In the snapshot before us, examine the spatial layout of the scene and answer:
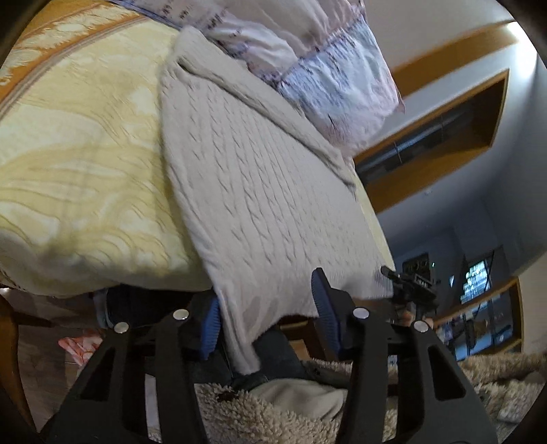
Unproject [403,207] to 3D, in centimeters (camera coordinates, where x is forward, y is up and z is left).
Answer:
(182.4, 16.4, -132.6)

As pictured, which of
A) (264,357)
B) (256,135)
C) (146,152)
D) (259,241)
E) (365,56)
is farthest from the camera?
(365,56)

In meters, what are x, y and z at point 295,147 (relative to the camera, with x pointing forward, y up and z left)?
(0.317, 0.121, -0.037)

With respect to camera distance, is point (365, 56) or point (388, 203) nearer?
point (365, 56)

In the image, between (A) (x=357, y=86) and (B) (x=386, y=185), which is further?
(B) (x=386, y=185)

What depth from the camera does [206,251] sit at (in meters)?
0.106

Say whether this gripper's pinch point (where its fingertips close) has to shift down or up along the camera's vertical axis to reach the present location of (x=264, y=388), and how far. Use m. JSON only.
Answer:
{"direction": "down", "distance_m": 0.208}

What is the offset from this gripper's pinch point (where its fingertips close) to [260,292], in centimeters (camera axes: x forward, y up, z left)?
(0.0, -1.0, 0.7)

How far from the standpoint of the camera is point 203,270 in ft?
0.371

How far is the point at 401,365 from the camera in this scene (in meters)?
0.055

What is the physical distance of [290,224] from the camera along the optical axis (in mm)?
188

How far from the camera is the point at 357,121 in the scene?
550 millimetres

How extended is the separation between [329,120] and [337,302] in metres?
0.561

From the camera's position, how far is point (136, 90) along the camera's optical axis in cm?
11.4

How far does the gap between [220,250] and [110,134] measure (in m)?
0.098

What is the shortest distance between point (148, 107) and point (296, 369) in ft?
1.438

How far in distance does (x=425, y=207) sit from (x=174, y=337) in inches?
104.49

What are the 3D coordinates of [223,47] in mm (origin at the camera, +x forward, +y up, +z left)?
(312, 364, 100)

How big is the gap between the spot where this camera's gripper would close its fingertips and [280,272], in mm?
20

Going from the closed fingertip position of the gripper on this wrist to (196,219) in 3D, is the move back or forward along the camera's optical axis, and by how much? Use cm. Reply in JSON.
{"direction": "back", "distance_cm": 2.0}

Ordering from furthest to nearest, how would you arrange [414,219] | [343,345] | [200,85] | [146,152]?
[414,219] → [200,85] → [146,152] → [343,345]

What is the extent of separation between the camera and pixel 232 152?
170 mm

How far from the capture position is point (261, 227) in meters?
0.154

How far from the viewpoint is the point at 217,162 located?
0.150 meters

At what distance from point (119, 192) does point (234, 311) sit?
84 millimetres

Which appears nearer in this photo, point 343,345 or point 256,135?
point 343,345
